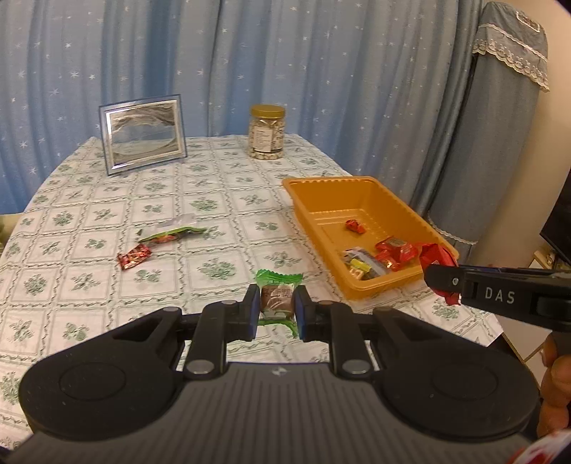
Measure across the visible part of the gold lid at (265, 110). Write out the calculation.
Real size ≈ 9.3 cm
Edge pixels: (250, 110), (285, 112)
Size in pixels = √((285 − 250)² + (112 − 110)²) = 35 px
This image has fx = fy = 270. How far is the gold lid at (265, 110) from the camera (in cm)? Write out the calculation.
Depth = focal length × real size ÷ size in pixels = 270 × 9.3 ÷ 35 = 71.7 cm
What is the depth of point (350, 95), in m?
1.01
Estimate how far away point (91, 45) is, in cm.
54.8
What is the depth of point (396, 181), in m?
1.39
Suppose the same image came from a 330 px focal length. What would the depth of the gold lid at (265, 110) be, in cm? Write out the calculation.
Depth = focal length × real size ÷ size in pixels = 330 × 9.3 ÷ 35 = 87.7 cm
